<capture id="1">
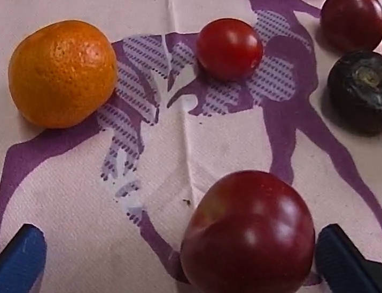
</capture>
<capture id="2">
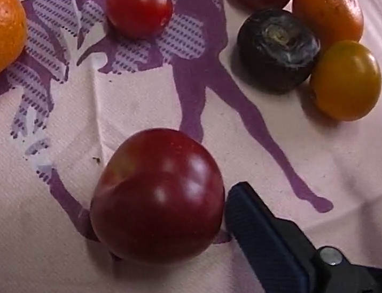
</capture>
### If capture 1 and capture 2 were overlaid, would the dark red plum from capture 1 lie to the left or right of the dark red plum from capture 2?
right

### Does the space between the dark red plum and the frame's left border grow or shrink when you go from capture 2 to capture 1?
grow

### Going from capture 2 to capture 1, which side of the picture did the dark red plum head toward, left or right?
right

